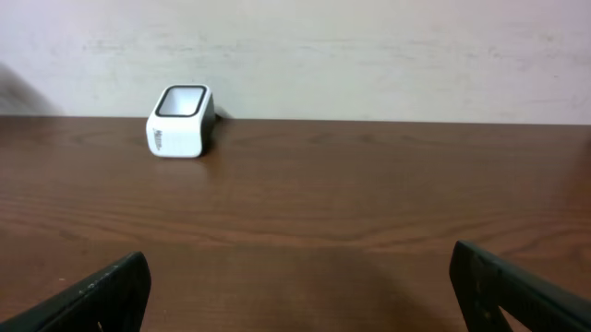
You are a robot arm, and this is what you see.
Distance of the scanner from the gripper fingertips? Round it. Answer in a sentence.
The straight-line distance between the gripper tips and the scanner is 16 inches.
